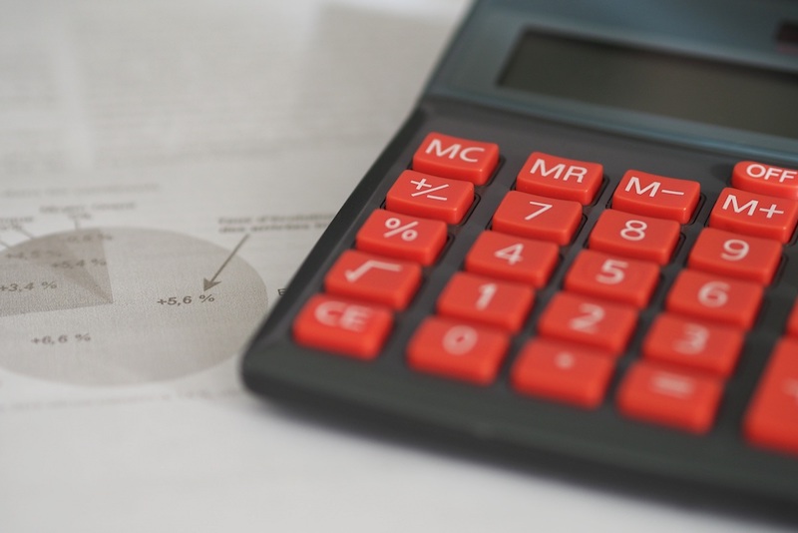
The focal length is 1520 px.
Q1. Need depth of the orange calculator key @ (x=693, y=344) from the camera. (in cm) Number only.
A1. 21.7

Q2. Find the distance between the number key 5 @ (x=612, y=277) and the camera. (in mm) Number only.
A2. 229

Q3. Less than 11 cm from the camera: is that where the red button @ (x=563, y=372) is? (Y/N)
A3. N

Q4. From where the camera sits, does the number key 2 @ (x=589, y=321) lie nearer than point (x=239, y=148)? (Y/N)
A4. Y

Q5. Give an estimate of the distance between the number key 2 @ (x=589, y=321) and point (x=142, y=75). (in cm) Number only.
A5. 14.8

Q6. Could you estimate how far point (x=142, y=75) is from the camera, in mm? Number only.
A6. 332

